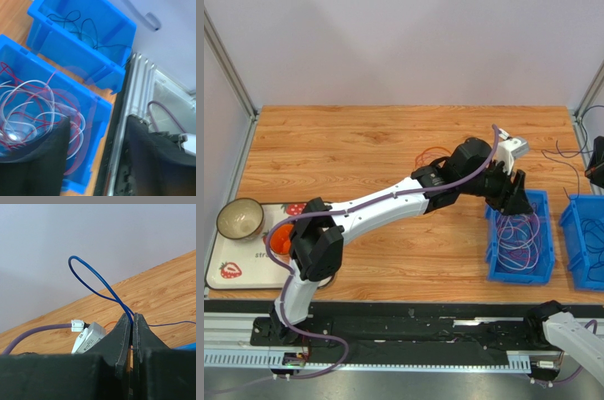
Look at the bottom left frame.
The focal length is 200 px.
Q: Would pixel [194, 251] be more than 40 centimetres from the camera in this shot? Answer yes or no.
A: Yes.
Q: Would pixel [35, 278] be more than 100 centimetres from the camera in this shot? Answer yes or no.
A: No.
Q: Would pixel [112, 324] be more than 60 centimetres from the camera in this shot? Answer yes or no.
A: Yes.
